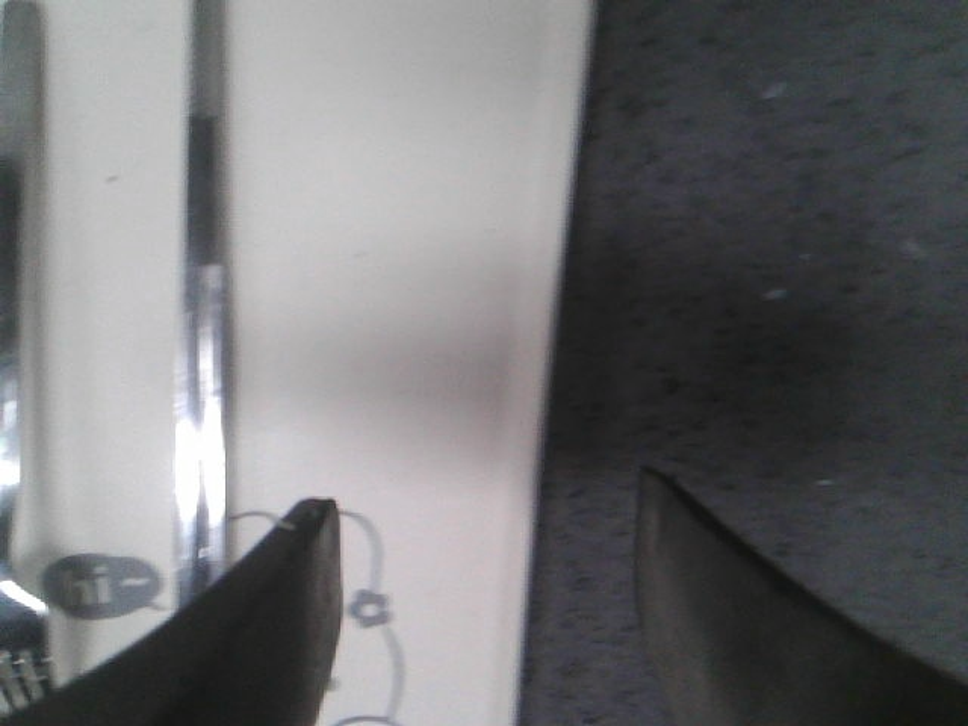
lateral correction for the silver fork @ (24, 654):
left
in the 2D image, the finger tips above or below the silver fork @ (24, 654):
above
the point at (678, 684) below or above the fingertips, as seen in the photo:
below
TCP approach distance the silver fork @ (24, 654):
52 millimeters
